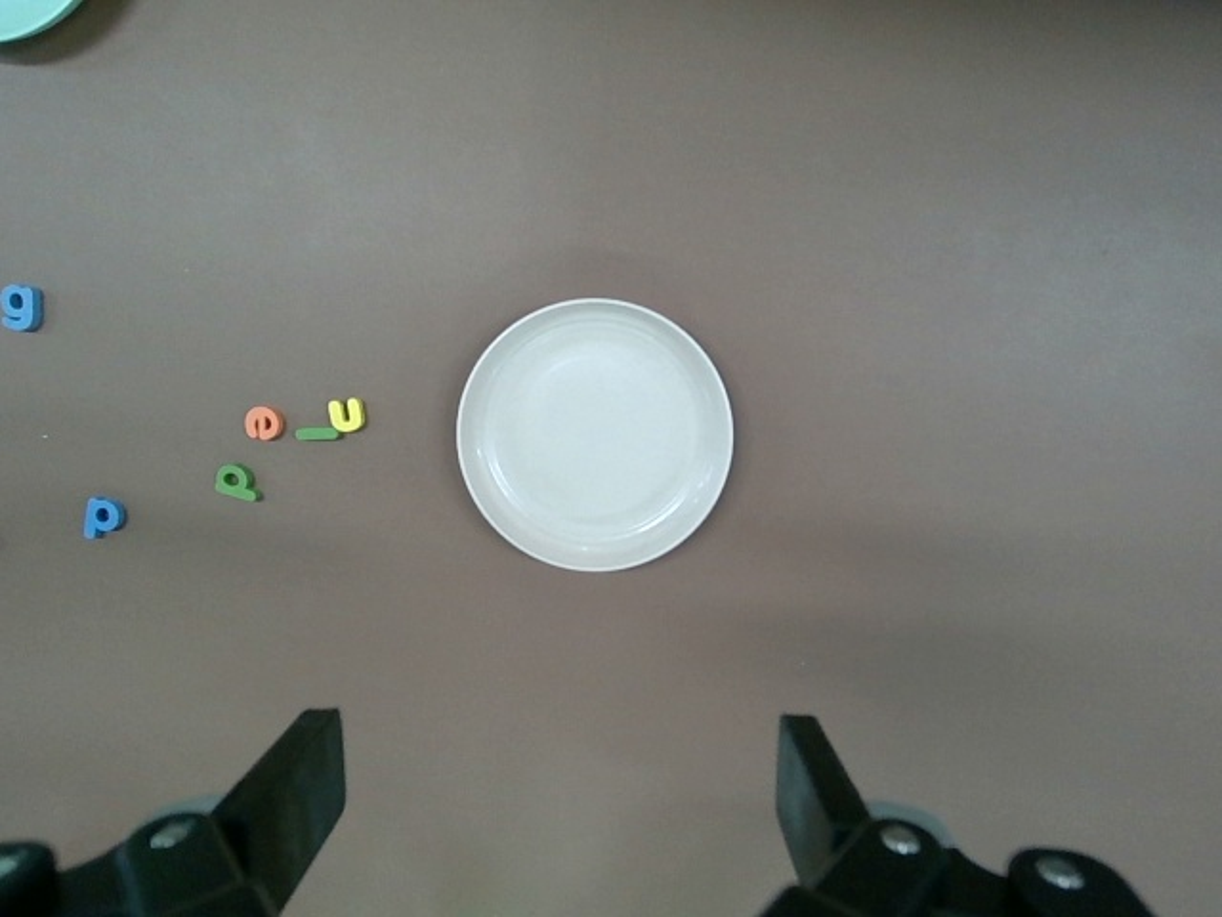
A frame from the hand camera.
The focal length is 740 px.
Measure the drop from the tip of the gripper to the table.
401 mm
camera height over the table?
552 mm
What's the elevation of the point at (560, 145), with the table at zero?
0 mm
